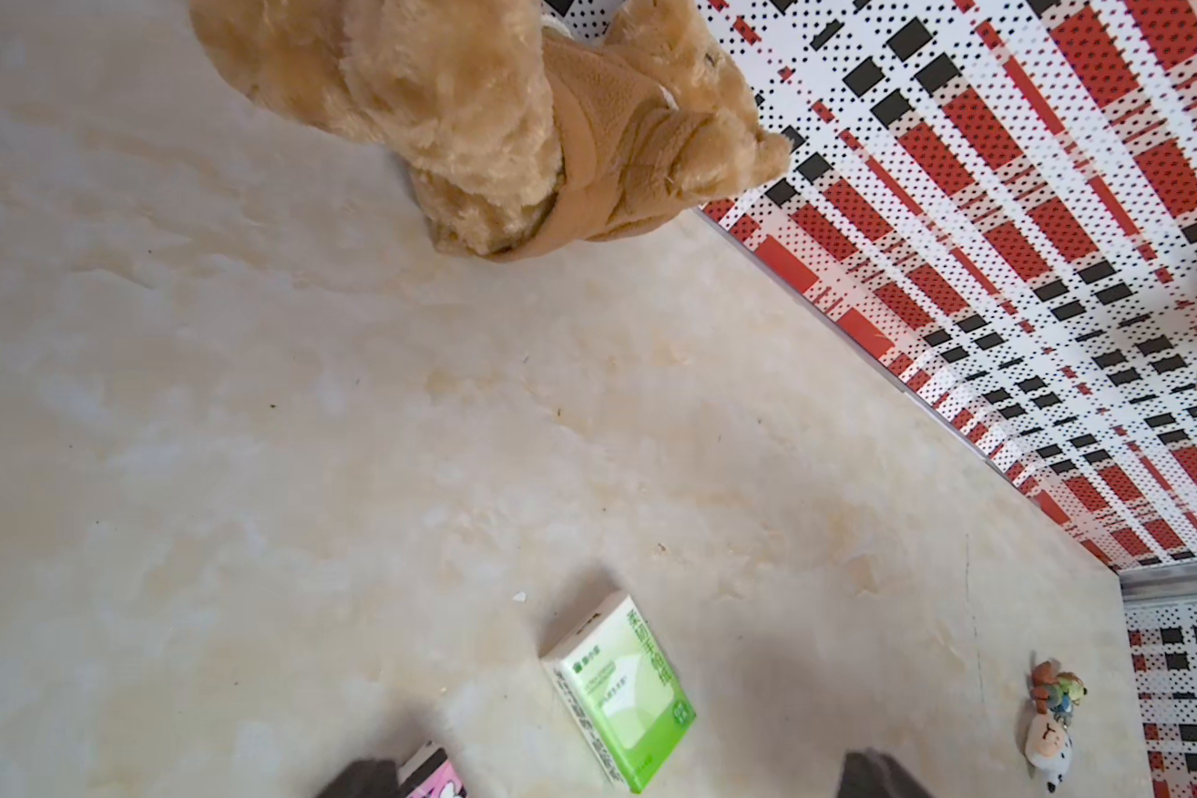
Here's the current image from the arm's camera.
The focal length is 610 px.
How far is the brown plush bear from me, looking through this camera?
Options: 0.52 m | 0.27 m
0.27 m
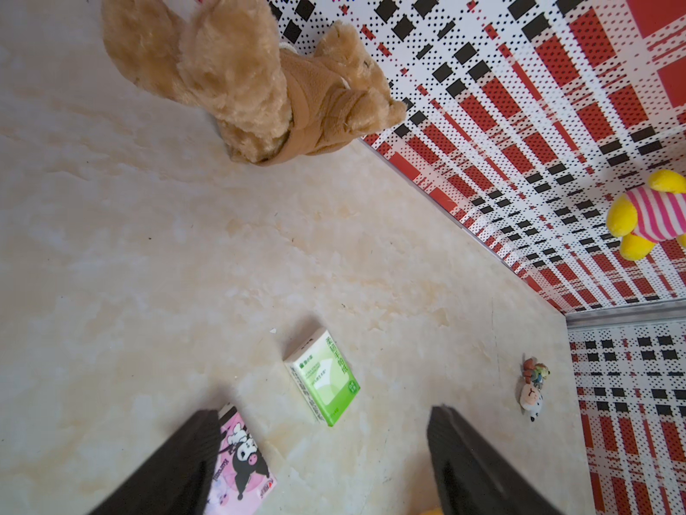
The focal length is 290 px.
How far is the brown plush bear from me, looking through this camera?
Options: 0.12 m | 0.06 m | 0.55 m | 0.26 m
0.26 m
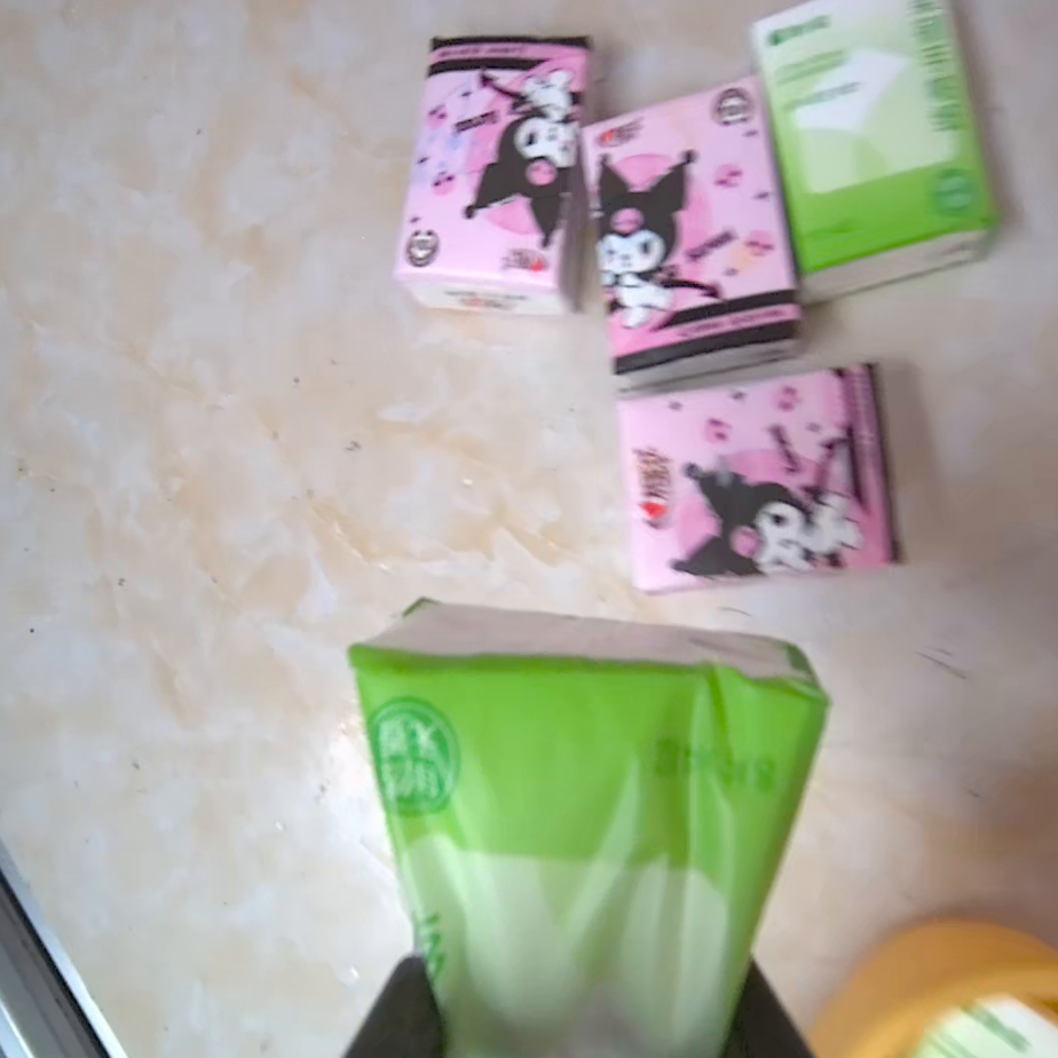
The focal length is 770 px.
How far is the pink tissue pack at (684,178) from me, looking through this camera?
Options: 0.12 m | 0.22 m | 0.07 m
0.22 m
